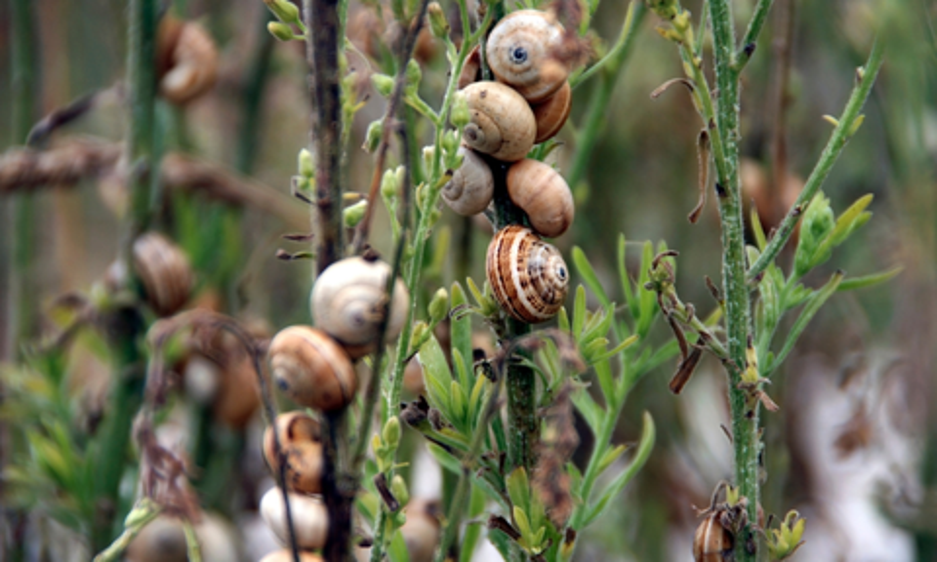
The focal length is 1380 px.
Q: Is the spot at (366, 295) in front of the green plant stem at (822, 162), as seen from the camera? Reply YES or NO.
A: YES
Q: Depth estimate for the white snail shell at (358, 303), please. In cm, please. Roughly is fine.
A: 21 centimetres
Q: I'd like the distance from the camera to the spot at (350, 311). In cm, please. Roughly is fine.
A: 21 centimetres
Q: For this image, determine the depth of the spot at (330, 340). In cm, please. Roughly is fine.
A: 22 centimetres
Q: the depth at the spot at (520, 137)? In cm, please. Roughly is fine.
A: 24 centimetres
